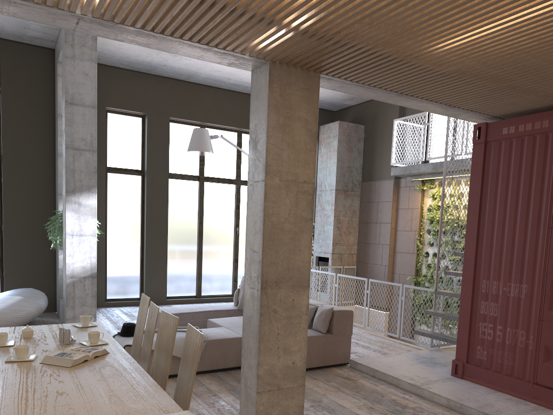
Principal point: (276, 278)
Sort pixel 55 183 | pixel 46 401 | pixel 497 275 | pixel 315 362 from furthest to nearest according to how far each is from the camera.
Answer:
pixel 55 183 > pixel 315 362 > pixel 497 275 > pixel 46 401

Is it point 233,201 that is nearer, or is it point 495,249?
point 495,249

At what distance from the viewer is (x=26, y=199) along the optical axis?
360 inches

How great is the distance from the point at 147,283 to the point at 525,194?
26.4 ft

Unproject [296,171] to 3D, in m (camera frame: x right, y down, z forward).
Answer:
(0.18, -0.96, 4.24)

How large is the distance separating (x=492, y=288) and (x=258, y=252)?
3010 millimetres

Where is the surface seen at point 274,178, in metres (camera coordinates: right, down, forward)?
(-0.02, -0.87, 4.13)

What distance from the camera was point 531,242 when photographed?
5121 millimetres

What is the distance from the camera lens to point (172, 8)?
312cm

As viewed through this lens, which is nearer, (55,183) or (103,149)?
(55,183)

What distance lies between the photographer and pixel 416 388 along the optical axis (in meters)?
5.54

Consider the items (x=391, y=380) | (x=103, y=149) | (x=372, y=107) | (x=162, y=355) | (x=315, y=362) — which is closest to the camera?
(x=162, y=355)

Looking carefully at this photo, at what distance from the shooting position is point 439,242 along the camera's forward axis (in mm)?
7149

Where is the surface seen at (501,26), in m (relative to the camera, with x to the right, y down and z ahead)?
(1.51, -1.70, 3.19)

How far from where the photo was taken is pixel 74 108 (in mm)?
7865

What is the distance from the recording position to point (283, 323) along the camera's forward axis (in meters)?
4.34

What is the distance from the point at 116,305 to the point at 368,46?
846cm

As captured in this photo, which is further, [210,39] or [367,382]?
[367,382]

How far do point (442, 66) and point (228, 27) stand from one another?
1.82 metres

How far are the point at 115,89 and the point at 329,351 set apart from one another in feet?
24.3

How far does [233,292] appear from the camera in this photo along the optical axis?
12.1 meters

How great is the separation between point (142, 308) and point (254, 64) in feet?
7.90

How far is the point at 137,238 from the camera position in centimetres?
1079
